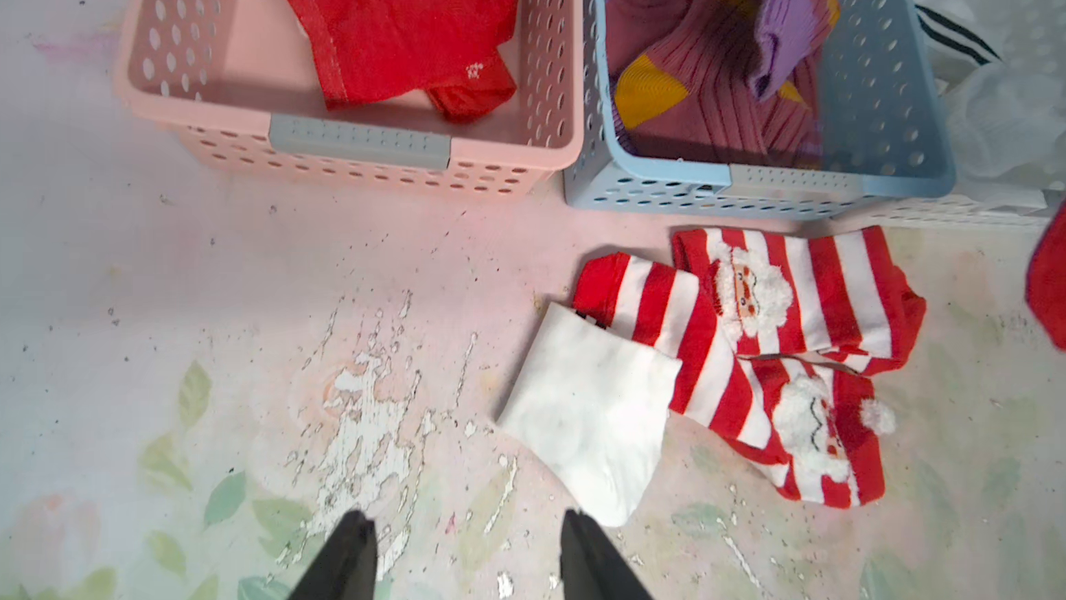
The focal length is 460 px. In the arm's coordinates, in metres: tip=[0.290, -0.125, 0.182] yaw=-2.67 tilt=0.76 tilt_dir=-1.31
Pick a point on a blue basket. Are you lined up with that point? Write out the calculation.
Blue basket: at (884, 131)
Spot straight below the gripper: (408, 434)
Gap right in the image ≈ 0.288 m
Gap up in the image ≈ 0.169 m
Image right, in the arm's axes = (cos(yaw), sin(yaw)) = (cos(-2.67), sin(-2.67)) = (-0.891, -0.454)
Image up, in the arm's axes = (-sin(yaw), cos(yaw)) = (0.454, -0.891)
Move = gap right × image right + gap up × image up = 0.288 × (-0.891, -0.454) + 0.169 × (0.454, -0.891) = (-0.180, -0.281) m
Goal = tip + move = (0.290, -0.125) + (-0.180, -0.281) = (0.110, -0.406) m
Length of the move = √((-0.180)² + (-0.281)²) = 0.334 m
Lined up (within 0.02 m)? 0.334 ≥ 0.02, so no
